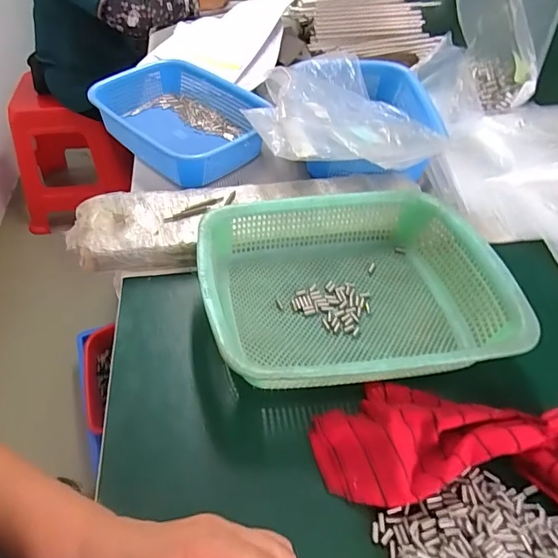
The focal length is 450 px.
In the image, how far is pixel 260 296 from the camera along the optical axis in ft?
1.727

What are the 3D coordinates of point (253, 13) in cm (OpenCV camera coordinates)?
(-5.9, -61.6, 98.0)

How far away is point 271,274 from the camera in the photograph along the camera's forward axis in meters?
0.546

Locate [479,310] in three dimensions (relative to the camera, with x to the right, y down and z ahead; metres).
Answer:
(0.196, 0.027, 0.509)

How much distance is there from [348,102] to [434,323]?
38.4 centimetres

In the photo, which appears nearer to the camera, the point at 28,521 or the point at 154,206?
the point at 28,521

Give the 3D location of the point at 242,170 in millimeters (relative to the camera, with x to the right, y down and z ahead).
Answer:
(-60, -171, 685)

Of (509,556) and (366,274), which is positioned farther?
(366,274)

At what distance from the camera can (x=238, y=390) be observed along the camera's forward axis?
46.9cm

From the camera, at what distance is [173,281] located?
0.535 m

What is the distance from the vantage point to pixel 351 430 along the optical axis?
429 mm

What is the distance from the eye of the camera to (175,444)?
1.354ft

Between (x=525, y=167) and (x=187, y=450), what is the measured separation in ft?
2.059

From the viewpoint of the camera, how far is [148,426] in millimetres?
416

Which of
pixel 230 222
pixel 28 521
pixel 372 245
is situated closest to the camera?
pixel 28 521

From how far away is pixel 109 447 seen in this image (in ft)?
1.321

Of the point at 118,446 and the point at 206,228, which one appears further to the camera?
the point at 206,228

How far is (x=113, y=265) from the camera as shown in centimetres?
51.6

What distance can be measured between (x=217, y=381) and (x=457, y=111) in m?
0.620

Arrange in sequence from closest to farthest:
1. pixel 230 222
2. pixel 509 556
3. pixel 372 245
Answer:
pixel 509 556, pixel 230 222, pixel 372 245

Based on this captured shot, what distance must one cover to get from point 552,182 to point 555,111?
0.154 meters

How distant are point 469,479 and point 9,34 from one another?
1.500 meters

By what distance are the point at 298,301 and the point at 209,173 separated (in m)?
0.229
